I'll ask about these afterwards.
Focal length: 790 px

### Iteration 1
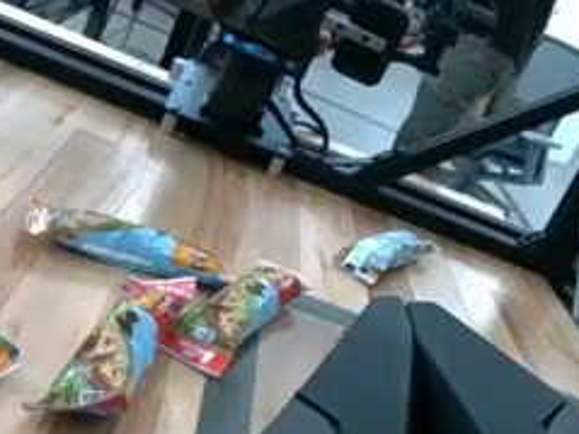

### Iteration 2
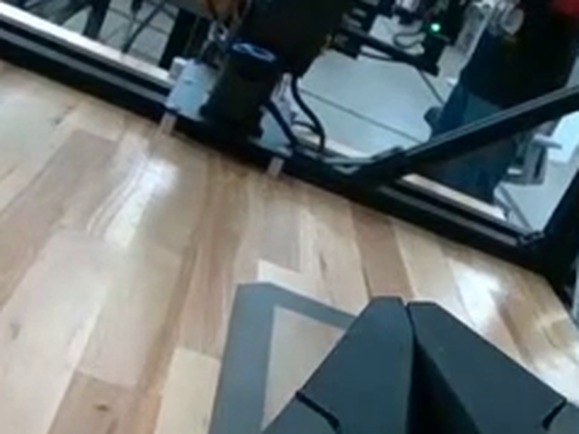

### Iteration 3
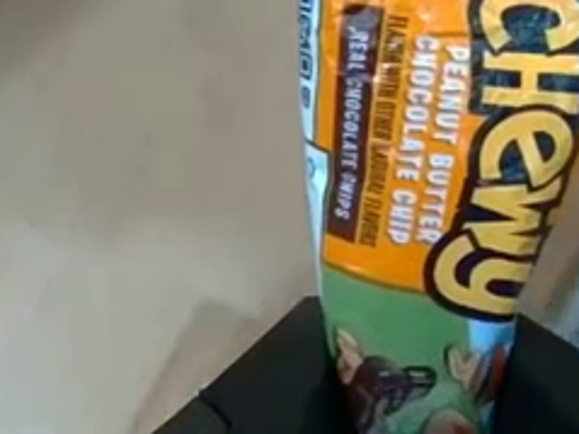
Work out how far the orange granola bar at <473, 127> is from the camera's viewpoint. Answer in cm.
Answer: 7.1
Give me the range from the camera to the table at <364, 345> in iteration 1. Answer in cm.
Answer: 8.7
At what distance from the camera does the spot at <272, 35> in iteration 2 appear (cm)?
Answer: 71.6
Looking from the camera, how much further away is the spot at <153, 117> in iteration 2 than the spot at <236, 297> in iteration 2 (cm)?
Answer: 25.2
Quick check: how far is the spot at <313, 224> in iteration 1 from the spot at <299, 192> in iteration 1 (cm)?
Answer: 6.2
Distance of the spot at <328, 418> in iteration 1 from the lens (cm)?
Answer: 7.0
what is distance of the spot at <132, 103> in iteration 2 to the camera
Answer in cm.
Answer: 77.4
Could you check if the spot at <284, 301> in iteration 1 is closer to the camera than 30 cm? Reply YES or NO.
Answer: NO
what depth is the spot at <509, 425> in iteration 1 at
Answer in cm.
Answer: 6.8
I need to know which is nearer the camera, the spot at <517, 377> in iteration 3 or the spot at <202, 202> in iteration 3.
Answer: spot at <517, 377> in iteration 3
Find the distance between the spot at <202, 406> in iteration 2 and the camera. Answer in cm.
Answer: 40.7
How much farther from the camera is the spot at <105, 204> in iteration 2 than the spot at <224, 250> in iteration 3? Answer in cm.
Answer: 43.3
